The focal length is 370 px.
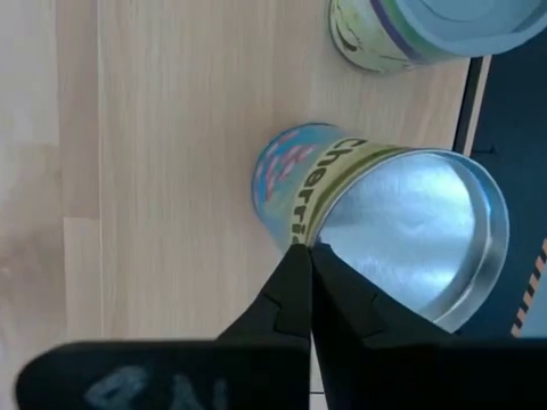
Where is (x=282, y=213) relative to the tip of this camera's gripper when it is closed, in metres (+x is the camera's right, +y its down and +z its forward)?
(-0.006, -0.015, 0.032)

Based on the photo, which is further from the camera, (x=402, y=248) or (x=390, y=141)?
(x=390, y=141)

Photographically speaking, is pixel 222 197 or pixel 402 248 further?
pixel 222 197

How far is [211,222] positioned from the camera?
0.212 meters

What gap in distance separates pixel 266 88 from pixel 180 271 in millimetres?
116

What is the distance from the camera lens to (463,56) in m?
0.123

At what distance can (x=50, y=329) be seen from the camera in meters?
0.268

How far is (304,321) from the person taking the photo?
6.4 cm

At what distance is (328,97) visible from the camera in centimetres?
20.0

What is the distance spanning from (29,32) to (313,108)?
7.06 inches

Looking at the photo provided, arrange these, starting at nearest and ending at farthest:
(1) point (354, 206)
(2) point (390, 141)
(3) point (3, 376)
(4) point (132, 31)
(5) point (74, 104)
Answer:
1. (1) point (354, 206)
2. (4) point (132, 31)
3. (2) point (390, 141)
4. (5) point (74, 104)
5. (3) point (3, 376)

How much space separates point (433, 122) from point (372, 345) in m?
0.183

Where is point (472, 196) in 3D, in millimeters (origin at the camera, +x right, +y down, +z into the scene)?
(68, -3, 127)

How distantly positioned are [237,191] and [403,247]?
0.348ft

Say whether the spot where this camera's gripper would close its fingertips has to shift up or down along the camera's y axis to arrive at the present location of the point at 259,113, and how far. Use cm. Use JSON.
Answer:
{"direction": "up", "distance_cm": 6.7}

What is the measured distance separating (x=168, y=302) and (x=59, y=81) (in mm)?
154

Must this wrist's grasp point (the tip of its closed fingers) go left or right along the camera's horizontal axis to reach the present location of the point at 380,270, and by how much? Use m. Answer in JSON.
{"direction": "right", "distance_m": 0.028}

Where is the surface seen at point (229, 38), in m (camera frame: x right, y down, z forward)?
(-0.023, -0.086, 0.189)

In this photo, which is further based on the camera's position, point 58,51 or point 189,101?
point 58,51

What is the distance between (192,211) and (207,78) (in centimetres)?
7.3

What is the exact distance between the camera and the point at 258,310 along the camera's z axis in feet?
0.219

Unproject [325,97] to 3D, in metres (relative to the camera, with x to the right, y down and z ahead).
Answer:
(0.028, -0.058, 0.200)

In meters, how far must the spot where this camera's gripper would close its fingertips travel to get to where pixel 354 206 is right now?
0.028

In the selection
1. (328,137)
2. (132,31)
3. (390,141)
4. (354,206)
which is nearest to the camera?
(354,206)

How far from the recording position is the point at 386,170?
12.2cm

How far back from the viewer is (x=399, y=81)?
0.660 feet

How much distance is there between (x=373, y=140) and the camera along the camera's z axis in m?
0.208
